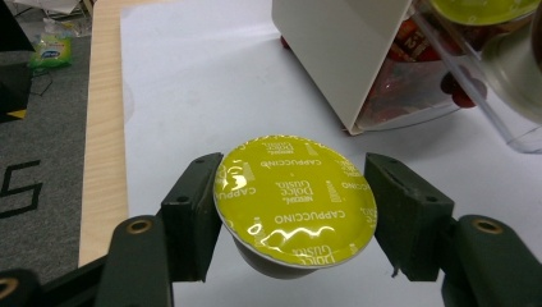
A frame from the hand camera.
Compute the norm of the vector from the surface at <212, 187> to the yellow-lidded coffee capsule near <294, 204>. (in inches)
1.0 inches
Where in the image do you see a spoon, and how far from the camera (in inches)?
Not in the image
